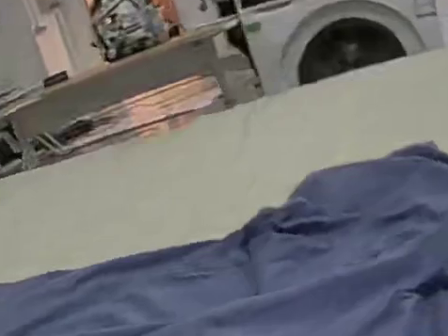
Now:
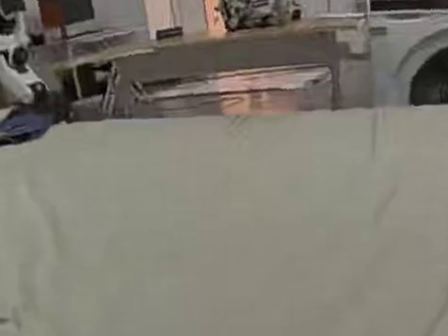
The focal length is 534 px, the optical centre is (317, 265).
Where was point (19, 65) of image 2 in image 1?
out of view
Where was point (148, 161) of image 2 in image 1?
[37, 205]
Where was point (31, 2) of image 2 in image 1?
out of view
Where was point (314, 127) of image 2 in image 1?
[194, 132]
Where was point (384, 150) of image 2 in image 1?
[257, 135]
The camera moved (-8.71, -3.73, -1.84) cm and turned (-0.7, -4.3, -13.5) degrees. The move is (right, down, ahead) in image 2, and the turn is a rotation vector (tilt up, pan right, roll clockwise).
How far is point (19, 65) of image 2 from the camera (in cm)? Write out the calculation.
Match in image 1: out of view, so can't triangulate
Depth by eye ≈ 352.6 cm
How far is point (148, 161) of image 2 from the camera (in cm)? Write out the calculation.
Match in image 1: (37, 205)
Lens distortion: too large to triangulate
Depth by eye ≈ 90.0 cm
